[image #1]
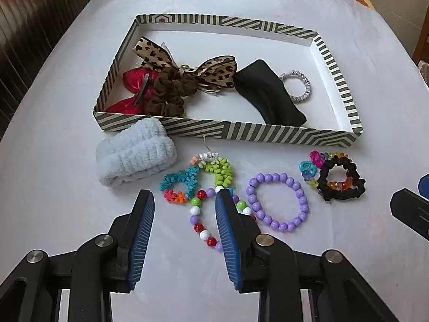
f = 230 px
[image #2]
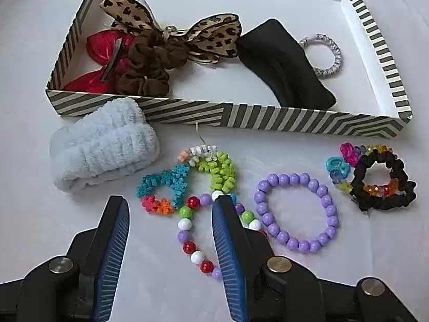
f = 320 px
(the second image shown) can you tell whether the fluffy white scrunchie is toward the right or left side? Left
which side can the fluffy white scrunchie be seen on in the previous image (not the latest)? Left
